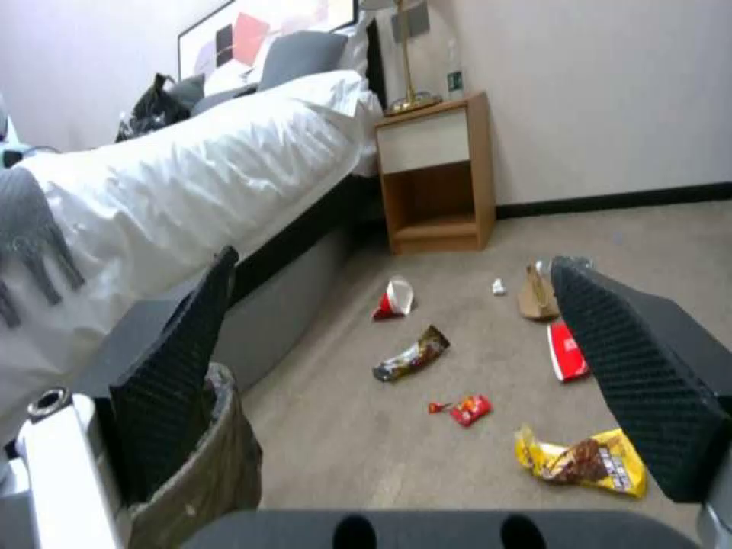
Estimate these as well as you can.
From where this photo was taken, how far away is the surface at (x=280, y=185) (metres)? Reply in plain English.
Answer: The surface at (x=280, y=185) sits about 1.056 m away.
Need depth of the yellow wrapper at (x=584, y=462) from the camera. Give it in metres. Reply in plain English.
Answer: Somewhere near 0.577 m.
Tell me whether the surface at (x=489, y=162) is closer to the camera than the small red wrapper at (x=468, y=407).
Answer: No
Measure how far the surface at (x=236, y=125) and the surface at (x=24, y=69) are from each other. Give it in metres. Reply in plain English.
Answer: Around 3.423 m, point to point.
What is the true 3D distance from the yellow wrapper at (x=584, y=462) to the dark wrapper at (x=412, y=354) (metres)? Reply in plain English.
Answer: It's about 0.433 m.
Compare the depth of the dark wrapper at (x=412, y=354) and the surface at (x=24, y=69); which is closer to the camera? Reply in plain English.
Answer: Should be the dark wrapper at (x=412, y=354).
